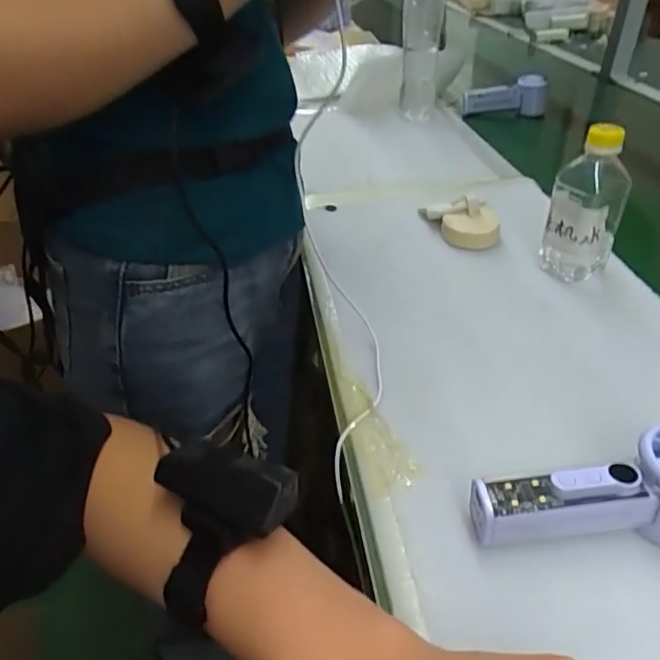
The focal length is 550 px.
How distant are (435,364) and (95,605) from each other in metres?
0.701

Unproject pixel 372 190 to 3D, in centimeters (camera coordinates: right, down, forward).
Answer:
(5.5, -18.0, 71.1)

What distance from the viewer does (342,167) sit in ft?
3.769

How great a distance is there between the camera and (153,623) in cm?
90.7

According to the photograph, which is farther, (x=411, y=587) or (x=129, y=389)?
(x=129, y=389)

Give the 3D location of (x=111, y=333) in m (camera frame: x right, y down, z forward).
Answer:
(-0.185, 0.003, 0.467)

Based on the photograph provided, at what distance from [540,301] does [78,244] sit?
1.474 ft

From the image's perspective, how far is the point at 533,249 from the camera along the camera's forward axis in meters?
0.585

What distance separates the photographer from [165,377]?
492 millimetres

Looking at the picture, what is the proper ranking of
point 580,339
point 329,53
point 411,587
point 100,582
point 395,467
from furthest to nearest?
point 329,53 → point 100,582 → point 580,339 → point 395,467 → point 411,587

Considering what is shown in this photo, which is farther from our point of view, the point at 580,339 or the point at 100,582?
the point at 100,582

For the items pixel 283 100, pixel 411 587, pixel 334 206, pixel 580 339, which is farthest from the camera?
pixel 334 206

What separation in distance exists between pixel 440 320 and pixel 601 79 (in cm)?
88.6

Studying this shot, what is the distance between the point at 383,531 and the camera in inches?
13.63

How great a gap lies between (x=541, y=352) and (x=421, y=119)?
22.47 inches

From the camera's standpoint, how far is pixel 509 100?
99.2 centimetres

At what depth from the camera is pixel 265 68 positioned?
1.412ft

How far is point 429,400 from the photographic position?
0.622m

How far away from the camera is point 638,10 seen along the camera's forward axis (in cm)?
104.8

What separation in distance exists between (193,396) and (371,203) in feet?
1.117

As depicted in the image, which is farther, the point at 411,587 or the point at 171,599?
the point at 411,587

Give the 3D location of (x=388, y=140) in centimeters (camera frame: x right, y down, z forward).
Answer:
(11.1, -35.7, 104.2)

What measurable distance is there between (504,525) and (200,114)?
340mm
